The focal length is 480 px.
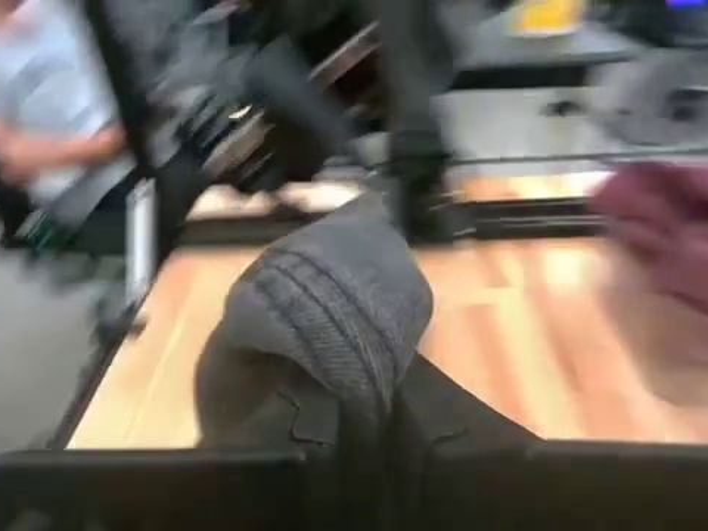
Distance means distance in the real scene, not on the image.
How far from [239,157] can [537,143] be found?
2.790 meters

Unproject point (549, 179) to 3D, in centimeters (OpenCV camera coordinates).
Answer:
(31.0, -13.8, 79.8)

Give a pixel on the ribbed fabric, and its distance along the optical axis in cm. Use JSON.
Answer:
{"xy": [334, 319], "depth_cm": 8.5}

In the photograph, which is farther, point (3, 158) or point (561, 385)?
point (3, 158)

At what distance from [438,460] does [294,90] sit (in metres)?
0.195

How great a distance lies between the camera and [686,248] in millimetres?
413

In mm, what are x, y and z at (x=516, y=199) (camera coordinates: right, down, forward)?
(235, -95, 721)

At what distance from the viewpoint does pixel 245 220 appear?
2.351 feet

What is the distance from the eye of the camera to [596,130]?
9.263 ft

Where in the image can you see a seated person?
(39, 102)

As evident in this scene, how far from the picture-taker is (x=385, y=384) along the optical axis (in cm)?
8.3

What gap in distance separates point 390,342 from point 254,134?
17.9 cm

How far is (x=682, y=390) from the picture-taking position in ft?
1.488

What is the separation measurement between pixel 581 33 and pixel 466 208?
1.721ft

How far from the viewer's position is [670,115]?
9.254ft

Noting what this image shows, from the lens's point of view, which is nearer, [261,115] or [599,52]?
[261,115]

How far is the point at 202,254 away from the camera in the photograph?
67.6 centimetres

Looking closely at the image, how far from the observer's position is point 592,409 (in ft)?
1.466

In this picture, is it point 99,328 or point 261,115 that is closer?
point 261,115
